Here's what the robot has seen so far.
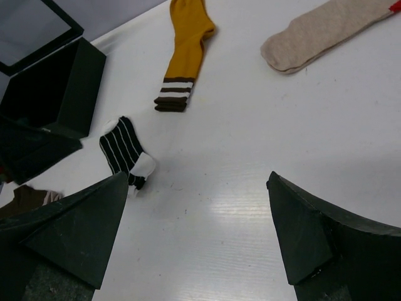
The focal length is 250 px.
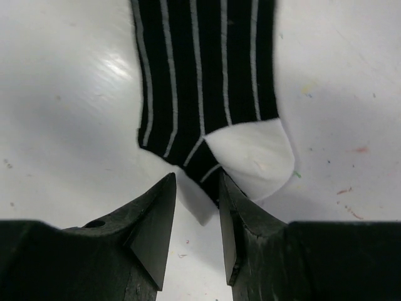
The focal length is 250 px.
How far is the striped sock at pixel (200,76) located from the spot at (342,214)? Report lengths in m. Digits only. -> 0.123
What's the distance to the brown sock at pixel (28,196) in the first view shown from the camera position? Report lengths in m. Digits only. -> 0.594
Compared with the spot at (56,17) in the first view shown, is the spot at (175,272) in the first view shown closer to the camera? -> yes
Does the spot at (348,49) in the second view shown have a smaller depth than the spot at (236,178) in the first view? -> yes
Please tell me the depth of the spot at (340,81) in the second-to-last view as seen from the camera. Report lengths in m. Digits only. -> 0.321
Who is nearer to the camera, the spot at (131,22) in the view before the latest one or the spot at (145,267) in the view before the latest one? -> spot at (145,267) in the view before the latest one
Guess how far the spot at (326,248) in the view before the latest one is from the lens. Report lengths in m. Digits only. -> 0.078
